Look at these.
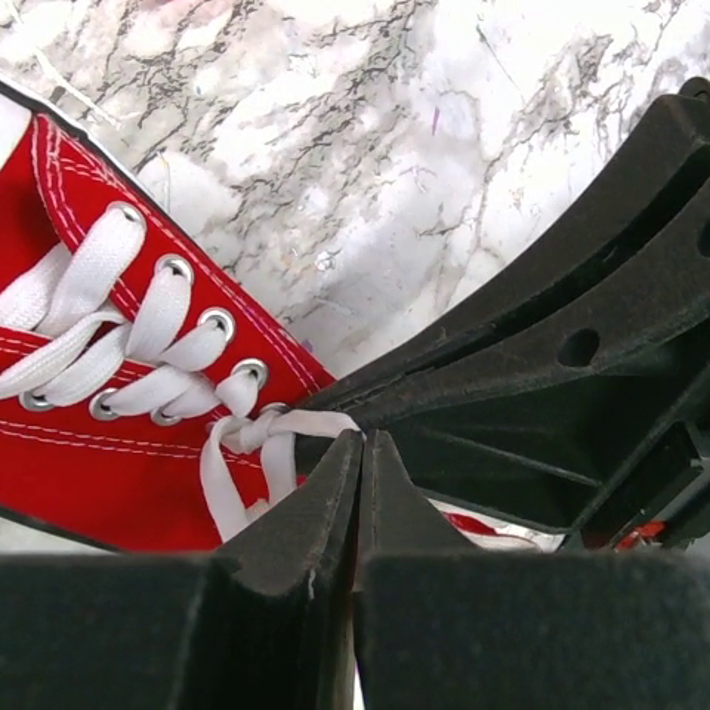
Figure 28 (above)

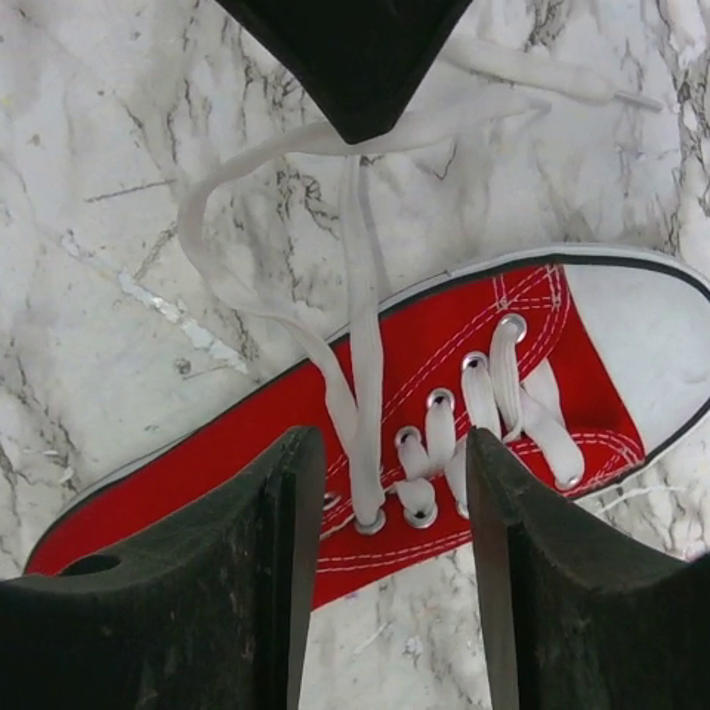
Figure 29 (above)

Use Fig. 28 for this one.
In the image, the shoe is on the left.
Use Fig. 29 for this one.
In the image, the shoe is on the right.
